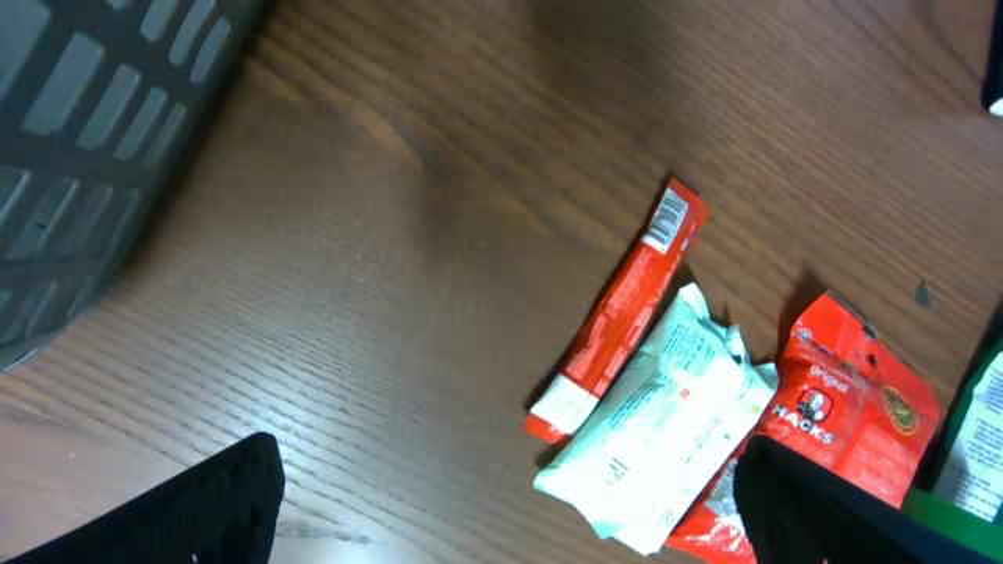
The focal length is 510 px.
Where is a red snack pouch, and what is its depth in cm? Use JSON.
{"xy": [618, 321], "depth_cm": 26.8}
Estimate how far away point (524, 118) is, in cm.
26.4
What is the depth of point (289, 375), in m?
0.25
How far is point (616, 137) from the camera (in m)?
0.27
